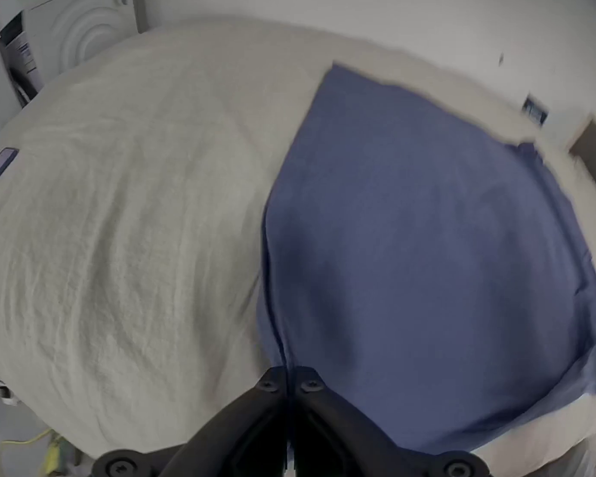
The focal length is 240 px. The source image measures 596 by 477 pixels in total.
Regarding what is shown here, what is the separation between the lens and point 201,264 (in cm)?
16.0

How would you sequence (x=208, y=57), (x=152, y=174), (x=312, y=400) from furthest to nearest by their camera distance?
(x=208, y=57) > (x=152, y=174) > (x=312, y=400)

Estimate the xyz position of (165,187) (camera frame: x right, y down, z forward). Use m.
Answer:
(-0.114, -0.047, 0.190)

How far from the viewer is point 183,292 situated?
14.8 cm

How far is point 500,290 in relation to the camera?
18.8cm

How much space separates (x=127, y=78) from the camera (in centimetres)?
30.9

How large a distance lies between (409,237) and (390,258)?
3.2cm

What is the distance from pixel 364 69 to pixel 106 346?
1.896 ft

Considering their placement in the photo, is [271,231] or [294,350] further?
[271,231]

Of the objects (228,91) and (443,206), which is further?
(228,91)

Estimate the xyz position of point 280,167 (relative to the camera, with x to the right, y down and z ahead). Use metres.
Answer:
(-0.016, -0.065, 0.217)

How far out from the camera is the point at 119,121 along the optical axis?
23.8 cm

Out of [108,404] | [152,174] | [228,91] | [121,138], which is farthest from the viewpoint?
[228,91]

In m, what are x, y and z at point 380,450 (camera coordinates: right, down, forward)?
(0.023, 0.057, 0.047)

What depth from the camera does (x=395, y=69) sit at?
1.575 ft

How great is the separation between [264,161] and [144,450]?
0.808 feet

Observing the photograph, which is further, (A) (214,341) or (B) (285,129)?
(B) (285,129)

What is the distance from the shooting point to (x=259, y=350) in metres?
0.14

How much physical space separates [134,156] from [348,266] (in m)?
0.23

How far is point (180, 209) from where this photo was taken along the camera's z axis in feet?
0.59

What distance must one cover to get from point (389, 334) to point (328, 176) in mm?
143

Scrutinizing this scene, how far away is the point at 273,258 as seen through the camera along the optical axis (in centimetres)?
17.0

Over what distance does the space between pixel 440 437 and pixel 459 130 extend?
429mm
